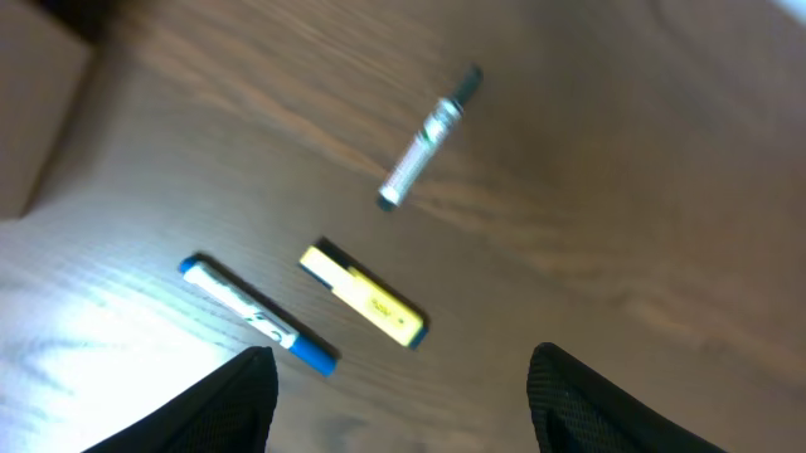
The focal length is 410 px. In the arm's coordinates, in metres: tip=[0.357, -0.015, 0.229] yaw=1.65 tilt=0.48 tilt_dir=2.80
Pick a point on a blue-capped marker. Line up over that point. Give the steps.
Blue-capped marker: at (199, 274)
Going straight down, the gripper lands at: (339, 271)
Error right in the image ≈ -0.101 m
Error up in the image ≈ -0.001 m
Image right, in the arm's axes = (cos(yaw), sin(yaw)) = (cos(1.65), sin(1.65)) = (-0.079, 0.997)
Image up, in the arm's axes = (-sin(yaw), cos(yaw)) = (-0.997, -0.079)
Move = error right × image right + error up × image up = -0.101 × (-0.079, 0.997) + (-0.001) × (-0.997, -0.079) = (0.009, -0.101) m
New position = tip + move = (0.357, -0.015) + (0.009, -0.101) = (0.366, -0.116) m
Length of the move = √(0.009² + (-0.101)²) = 0.101 m
Already lined up (within 0.02 m)? 0.101 ≥ 0.02, so no
